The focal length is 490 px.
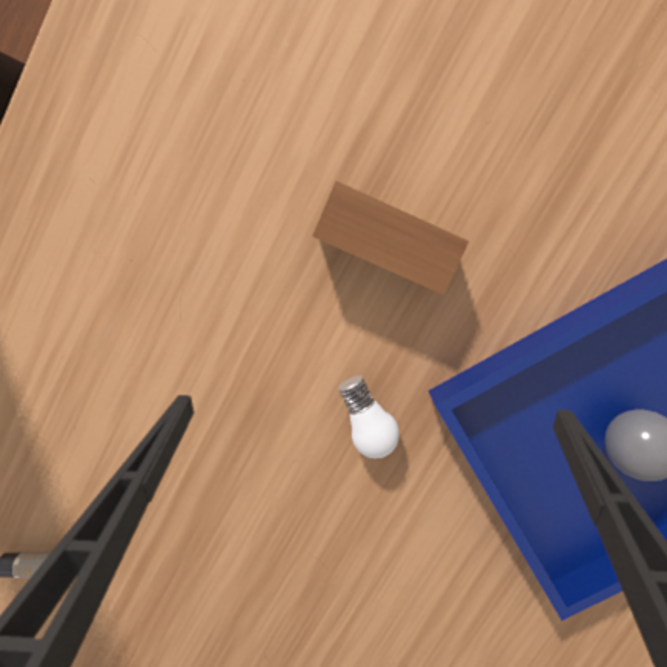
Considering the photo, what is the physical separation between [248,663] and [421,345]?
9.85 inches

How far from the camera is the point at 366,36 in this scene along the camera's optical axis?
258mm

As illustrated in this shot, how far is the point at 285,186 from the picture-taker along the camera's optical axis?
0.278 metres

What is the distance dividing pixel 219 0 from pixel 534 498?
345 mm

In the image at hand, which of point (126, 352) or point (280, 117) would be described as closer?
point (280, 117)

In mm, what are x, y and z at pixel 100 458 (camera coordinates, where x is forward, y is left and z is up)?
(319, 146, -78)

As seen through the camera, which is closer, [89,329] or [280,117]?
[280,117]

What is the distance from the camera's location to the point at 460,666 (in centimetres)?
34.4

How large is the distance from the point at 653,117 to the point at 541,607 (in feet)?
1.030

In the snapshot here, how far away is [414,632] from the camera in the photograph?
1.113ft

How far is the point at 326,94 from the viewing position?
0.266 m

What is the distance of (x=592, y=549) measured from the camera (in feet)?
1.042

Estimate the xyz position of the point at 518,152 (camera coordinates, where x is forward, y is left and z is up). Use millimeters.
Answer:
(268, -105, 103)

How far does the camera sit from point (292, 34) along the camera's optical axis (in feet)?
0.851

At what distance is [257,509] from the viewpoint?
12.72 inches

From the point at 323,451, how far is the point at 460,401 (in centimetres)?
9.3

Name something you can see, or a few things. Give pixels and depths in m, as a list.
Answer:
- ball [644, 444]: 0.263 m
- bulb [368, 420]: 0.282 m
- block [389, 237]: 0.244 m
- tray [627, 365]: 0.290 m
- battery [19, 564]: 0.323 m
